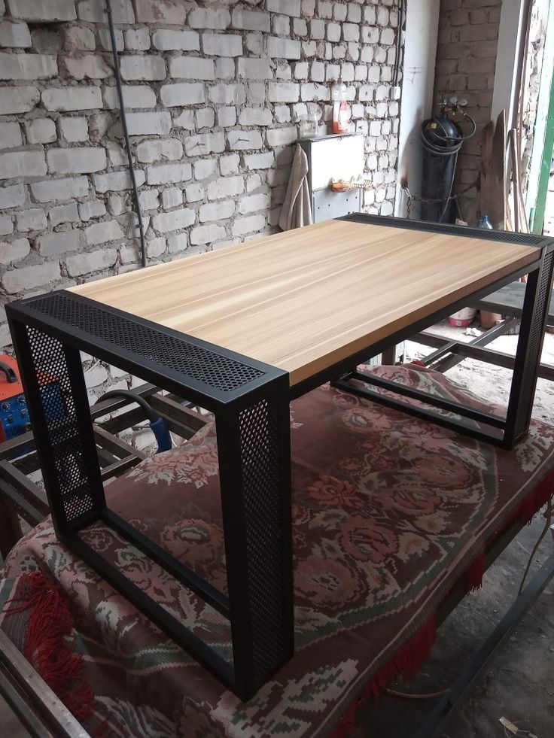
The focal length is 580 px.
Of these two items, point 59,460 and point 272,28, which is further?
point 272,28

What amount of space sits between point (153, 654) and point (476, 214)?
4867 mm

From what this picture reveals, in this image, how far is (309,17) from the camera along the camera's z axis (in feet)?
11.6

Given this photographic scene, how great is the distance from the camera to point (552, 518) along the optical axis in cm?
253

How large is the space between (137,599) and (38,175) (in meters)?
2.07

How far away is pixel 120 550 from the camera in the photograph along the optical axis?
4.29 feet

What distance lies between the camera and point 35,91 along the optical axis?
8.05 feet

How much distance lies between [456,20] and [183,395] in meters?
4.99

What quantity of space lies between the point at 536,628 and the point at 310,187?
2.75m

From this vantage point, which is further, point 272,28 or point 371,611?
point 272,28

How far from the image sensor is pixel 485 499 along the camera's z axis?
144cm

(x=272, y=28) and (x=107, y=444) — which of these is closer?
(x=107, y=444)

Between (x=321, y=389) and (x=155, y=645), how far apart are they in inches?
42.7

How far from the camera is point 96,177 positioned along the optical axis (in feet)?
9.05

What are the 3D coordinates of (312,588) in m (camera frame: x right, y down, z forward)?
(0.07, 0.46, 1.22)

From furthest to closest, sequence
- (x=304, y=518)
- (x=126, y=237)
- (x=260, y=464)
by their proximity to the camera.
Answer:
(x=126, y=237) > (x=304, y=518) > (x=260, y=464)

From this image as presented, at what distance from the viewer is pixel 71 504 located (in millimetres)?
1349

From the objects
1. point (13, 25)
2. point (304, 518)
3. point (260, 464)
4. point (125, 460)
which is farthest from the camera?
point (13, 25)

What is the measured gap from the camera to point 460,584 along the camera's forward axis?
129cm

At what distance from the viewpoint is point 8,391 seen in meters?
2.09

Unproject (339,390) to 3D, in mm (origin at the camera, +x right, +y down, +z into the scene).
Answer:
(214, 75, 1990)

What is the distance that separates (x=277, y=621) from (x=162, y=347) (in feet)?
1.69

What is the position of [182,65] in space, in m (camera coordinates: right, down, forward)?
(-0.48, -1.55, 2.95)
